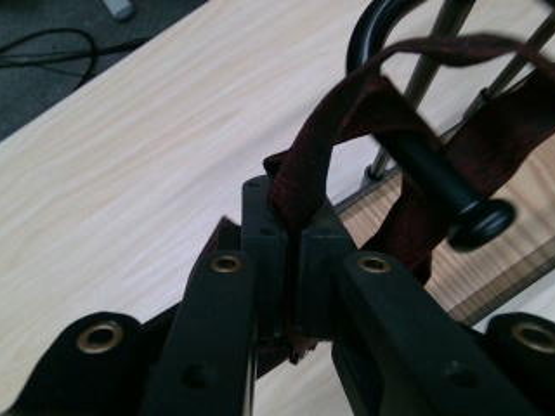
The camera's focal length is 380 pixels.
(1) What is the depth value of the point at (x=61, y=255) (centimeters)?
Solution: ~28.2 cm
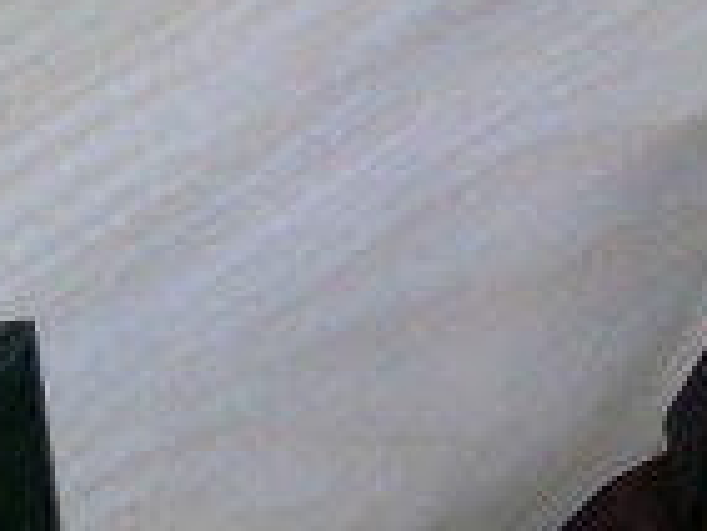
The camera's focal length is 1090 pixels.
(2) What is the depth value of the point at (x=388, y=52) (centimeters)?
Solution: ~16.5 cm
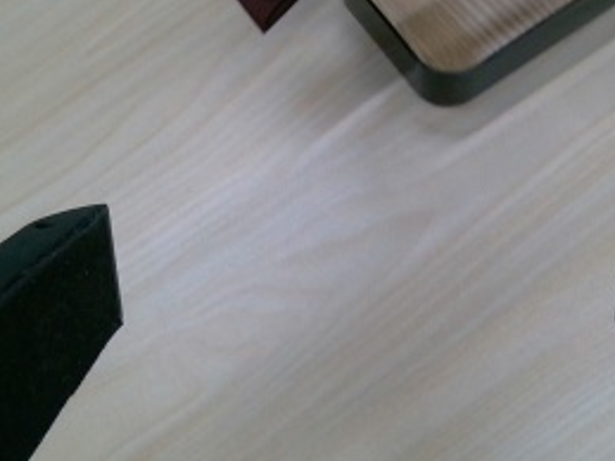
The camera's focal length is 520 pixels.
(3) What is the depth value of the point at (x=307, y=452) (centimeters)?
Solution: ~21.3 cm
